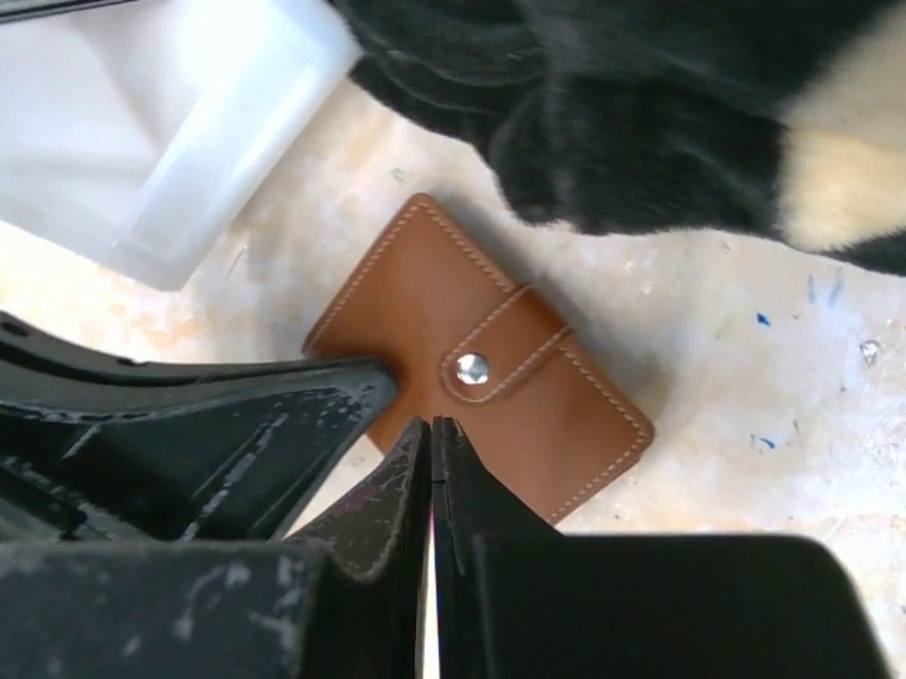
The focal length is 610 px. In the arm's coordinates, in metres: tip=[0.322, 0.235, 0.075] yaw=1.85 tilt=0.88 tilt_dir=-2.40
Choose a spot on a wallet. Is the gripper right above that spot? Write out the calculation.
Wallet: at (466, 333)
Where the gripper would land: (505, 397)
Error right in the image ≈ -0.013 m
Error up in the image ≈ 0.019 m
Image right, in the arm's axes = (cos(yaw), sin(yaw)) = (cos(1.85), sin(1.85)) = (-0.276, 0.961)
Image up, in the arm's axes = (-sin(yaw), cos(yaw)) = (-0.961, -0.276)
Move = error right * image right + error up * image up = -0.013 * (-0.276, 0.961) + 0.019 * (-0.961, -0.276) = (-0.015, -0.018) m
Target = tip + move = (0.322, 0.235) + (-0.015, -0.018) = (0.307, 0.217) m
Distance to move = sqrt((-0.015)^2 + (-0.018)^2) = 0.023 m
Lined up (within 0.02 m)? 0.023 >= 0.02, so no
